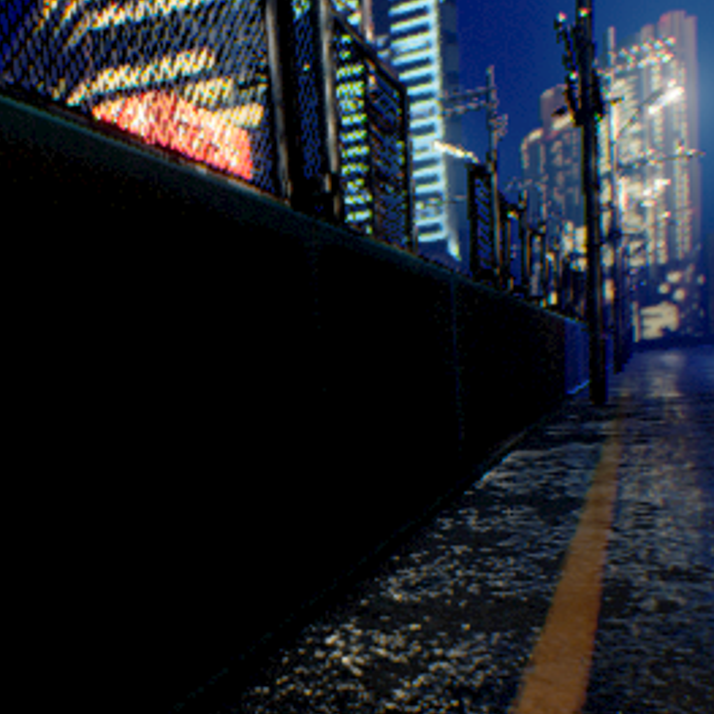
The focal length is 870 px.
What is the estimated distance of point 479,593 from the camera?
2.99 m

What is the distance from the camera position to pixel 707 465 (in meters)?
5.96

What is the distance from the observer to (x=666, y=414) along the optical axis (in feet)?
34.6

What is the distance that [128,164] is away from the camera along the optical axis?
2091 mm

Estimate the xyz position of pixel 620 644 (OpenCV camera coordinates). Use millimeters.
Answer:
(668, 773, 2414)

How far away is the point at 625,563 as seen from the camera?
336 cm

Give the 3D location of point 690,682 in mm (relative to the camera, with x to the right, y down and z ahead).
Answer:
(740, 762, 2125)

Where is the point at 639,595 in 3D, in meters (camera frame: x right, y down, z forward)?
(0.85, 0.77, 2.90)

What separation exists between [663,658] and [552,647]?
258 millimetres

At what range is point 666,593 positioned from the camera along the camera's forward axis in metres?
2.93

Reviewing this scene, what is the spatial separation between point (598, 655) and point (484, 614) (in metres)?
0.46

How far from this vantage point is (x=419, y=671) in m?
2.22

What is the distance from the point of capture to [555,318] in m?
14.2

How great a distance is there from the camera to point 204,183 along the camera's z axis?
8.20ft
